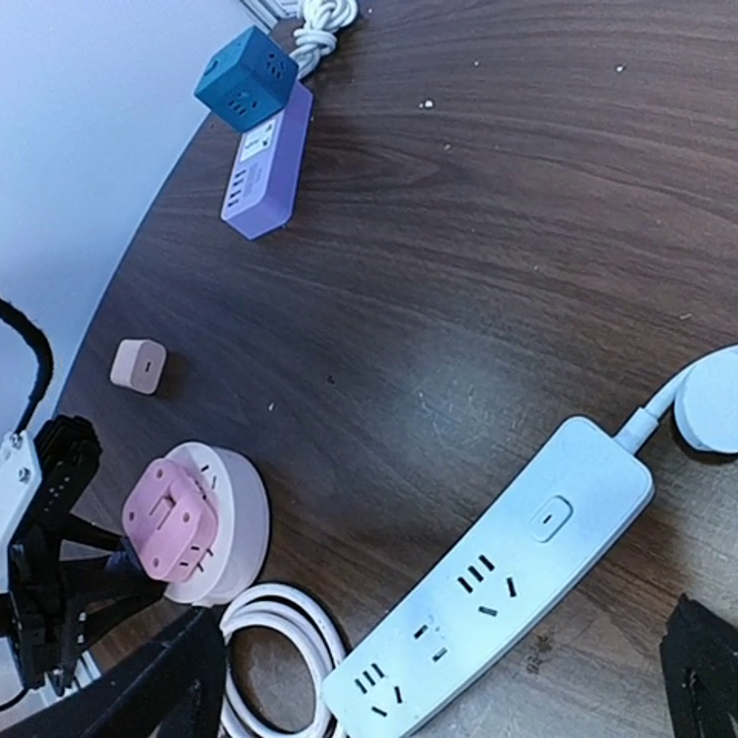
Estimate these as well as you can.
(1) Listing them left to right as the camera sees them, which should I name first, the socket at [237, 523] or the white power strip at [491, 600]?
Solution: the socket
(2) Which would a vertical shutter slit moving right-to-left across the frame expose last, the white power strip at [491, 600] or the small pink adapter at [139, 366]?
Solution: the small pink adapter
